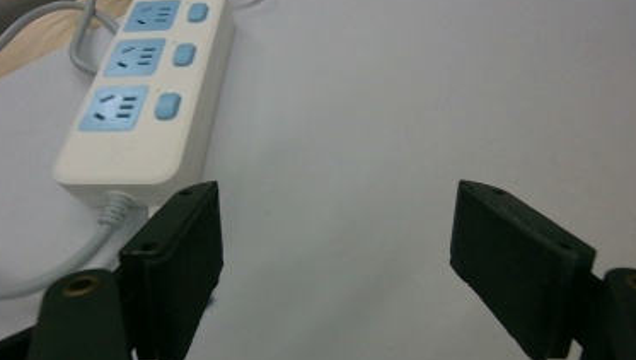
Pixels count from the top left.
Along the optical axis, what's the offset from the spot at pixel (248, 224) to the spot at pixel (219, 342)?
-3.1 cm.
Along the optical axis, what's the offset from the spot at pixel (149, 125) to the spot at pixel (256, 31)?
8.2 cm.
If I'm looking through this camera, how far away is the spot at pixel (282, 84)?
25.2 cm.
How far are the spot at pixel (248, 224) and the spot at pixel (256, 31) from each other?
16.2 cm.
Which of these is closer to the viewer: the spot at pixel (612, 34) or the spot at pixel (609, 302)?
The spot at pixel (609, 302).
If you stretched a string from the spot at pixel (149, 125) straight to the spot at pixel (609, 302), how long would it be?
20.4 cm.
